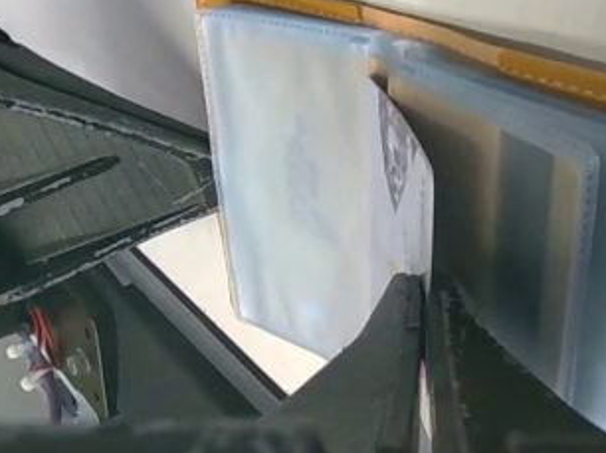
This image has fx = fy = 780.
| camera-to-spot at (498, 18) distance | 14.0 centimeters |
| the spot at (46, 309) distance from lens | 40.5 centimeters |
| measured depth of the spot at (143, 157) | 22.9 centimeters |
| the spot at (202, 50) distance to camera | 21.3 centimeters |
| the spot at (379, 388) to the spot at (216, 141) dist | 14.1 centimeters |
